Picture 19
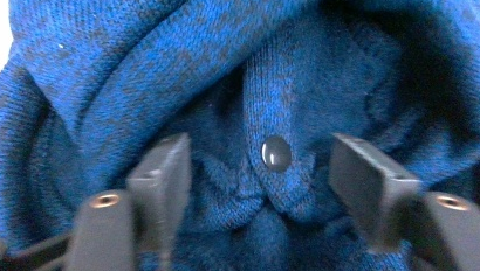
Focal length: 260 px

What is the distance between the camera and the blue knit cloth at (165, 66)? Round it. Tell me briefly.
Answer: I'd estimate 3 inches.
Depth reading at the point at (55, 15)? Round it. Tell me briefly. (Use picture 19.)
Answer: Approximately 3 inches.
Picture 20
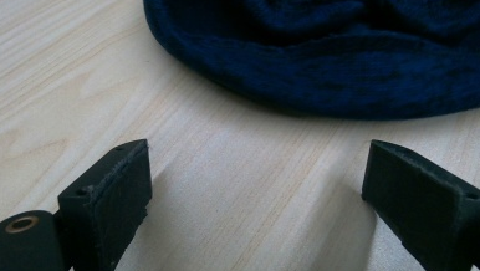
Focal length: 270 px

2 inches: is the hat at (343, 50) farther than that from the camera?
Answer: Yes.
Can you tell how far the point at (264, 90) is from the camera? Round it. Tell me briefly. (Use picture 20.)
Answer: That's 4 inches.
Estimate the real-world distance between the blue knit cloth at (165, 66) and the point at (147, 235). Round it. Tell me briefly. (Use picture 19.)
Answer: Close to 2 inches.
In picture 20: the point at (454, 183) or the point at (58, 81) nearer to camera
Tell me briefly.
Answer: The point at (454, 183) is closer to the camera.
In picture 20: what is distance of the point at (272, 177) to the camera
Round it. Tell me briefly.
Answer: I'd say 4 inches.
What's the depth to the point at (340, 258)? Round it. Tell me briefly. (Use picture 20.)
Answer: Depth: 4 inches.
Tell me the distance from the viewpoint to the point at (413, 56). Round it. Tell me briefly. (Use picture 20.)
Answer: The point at (413, 56) sits about 5 inches away.
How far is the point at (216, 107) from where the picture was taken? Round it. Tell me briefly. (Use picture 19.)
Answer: It's about 4 inches away.
